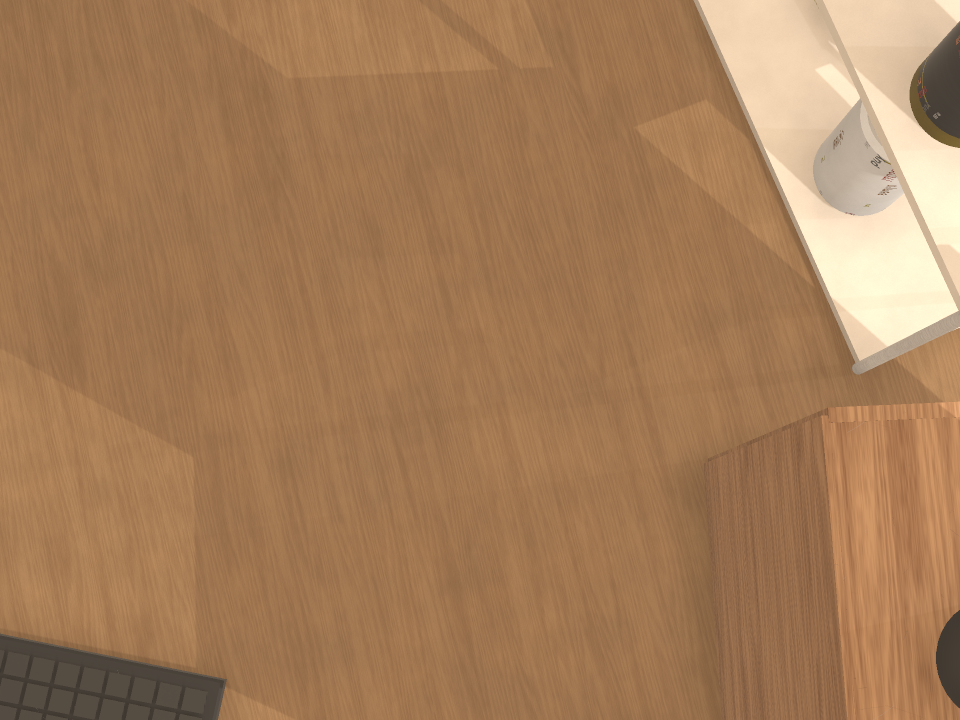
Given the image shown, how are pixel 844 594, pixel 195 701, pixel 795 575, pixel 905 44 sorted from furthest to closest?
1. pixel 195 701
2. pixel 905 44
3. pixel 795 575
4. pixel 844 594

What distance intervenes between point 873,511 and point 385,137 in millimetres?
531

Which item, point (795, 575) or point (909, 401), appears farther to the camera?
point (909, 401)

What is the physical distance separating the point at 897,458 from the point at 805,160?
421 millimetres

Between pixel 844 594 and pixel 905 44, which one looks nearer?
pixel 844 594

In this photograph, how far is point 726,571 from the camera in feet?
2.99

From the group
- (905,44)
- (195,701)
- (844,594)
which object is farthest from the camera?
(195,701)

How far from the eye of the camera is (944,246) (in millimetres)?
779

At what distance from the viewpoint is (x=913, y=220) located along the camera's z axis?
1002 mm

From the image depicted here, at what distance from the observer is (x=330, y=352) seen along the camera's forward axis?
99.6 centimetres

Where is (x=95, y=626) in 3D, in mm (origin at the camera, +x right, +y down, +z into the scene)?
(-287, 199, 965)

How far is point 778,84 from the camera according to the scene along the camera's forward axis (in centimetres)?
101.9

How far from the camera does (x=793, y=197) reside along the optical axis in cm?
100.5

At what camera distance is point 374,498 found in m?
0.98

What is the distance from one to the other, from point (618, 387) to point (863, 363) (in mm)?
183

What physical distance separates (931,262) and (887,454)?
0.40 m

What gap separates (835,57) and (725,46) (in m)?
0.09

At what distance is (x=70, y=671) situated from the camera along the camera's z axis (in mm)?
943

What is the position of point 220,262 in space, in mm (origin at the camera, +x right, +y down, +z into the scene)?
(-202, -76, 1007)

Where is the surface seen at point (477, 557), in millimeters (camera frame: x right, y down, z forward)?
(-2, 149, 973)

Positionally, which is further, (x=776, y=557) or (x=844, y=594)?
(x=776, y=557)

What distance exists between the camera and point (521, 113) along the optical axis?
1.02 meters

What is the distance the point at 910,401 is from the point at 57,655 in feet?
2.19
